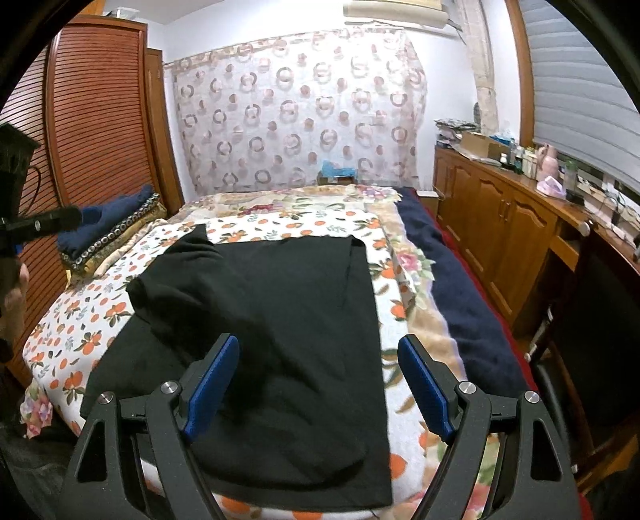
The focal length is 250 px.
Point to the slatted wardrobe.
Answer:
(96, 120)

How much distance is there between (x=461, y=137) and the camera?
1384mm

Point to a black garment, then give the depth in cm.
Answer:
[288, 304], 22.5 cm

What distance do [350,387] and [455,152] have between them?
190.4cm

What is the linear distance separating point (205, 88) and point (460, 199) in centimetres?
227.1

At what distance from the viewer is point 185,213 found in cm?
126.6

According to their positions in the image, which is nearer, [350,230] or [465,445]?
[465,445]

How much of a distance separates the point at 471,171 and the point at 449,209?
453 millimetres

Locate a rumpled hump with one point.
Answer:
(176,276)

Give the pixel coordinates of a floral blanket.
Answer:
(304, 204)

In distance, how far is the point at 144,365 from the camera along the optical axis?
17.8cm

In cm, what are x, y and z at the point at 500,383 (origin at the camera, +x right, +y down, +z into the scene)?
(35.4, 21.6, 35.4)

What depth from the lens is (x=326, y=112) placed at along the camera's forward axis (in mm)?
1721

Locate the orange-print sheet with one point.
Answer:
(76, 320)

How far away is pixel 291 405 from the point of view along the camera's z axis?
149 millimetres

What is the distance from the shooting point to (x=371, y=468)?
0.11m

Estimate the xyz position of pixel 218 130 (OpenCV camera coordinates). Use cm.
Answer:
(-89.2, -126.2, 180.9)

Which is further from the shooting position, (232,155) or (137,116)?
(232,155)

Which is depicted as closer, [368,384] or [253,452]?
[253,452]

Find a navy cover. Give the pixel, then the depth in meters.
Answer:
(452, 288), 0.622 meters

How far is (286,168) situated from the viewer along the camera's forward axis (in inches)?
79.37

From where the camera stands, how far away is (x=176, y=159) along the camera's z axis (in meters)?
1.94

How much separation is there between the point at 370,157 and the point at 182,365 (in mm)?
2071
